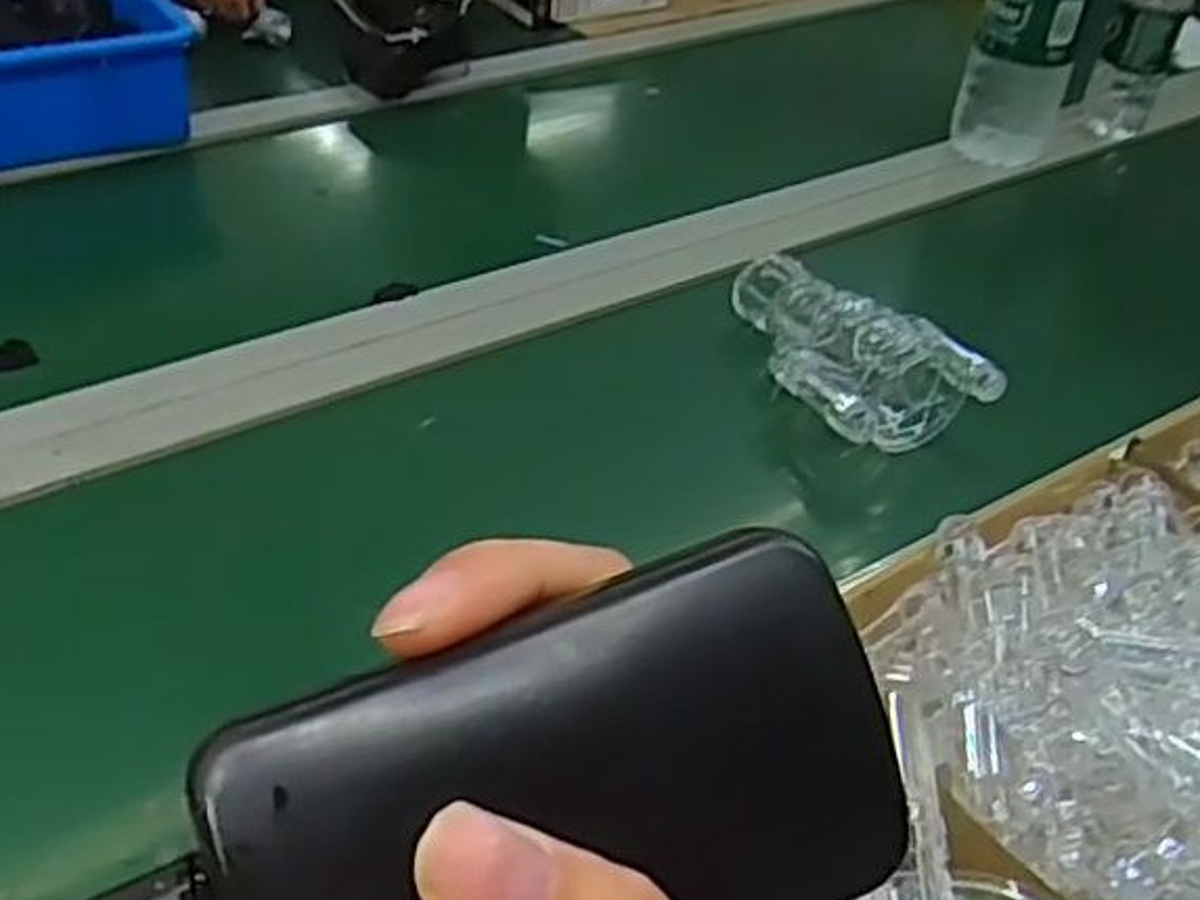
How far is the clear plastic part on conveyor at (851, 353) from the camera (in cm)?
84.6
